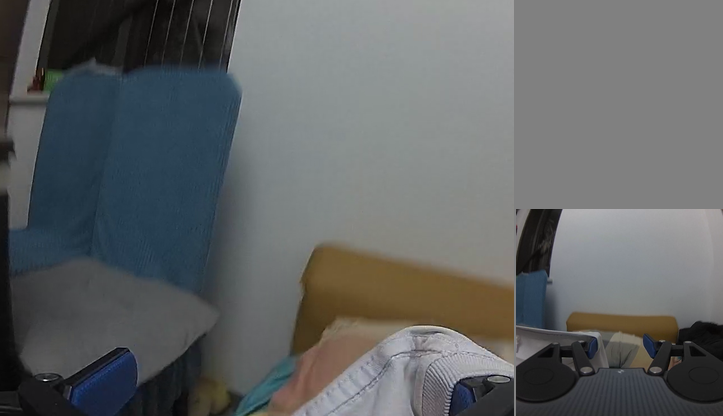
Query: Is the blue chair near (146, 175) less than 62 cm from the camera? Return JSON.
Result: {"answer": false}
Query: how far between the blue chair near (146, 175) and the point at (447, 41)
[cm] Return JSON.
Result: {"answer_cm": 71.5}
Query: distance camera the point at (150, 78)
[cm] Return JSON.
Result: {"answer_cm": 90.1}
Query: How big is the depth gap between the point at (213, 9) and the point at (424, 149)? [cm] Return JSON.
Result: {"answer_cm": 22.7}
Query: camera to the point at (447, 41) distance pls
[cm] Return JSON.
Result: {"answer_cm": 79.3}
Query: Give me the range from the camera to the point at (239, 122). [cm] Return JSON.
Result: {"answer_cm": 101.2}
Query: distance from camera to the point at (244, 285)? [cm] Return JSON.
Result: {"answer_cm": 103.1}
